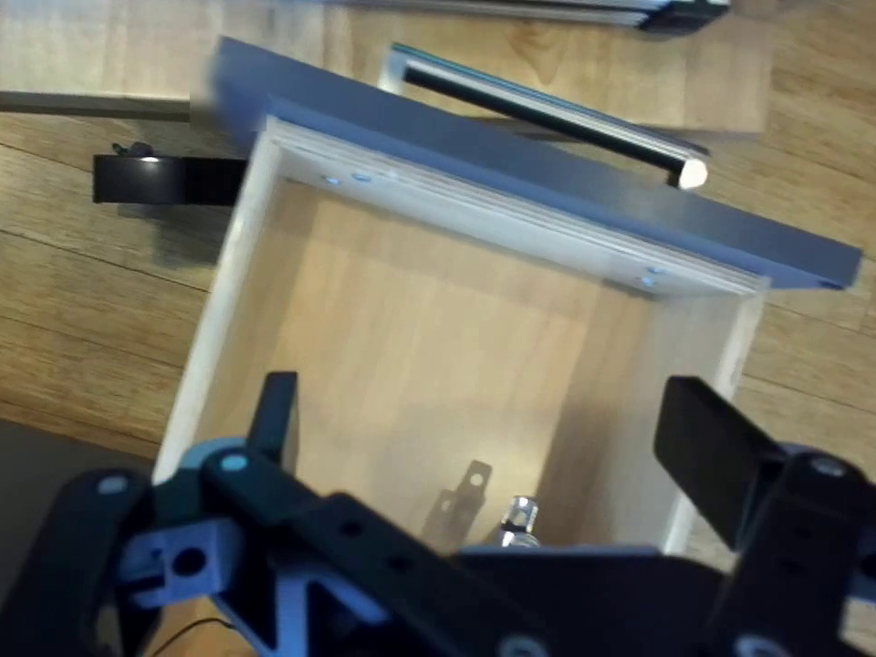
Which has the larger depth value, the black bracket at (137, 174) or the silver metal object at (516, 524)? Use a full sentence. Between the black bracket at (137, 174) and the silver metal object at (516, 524), the one lying at greater depth is the black bracket.
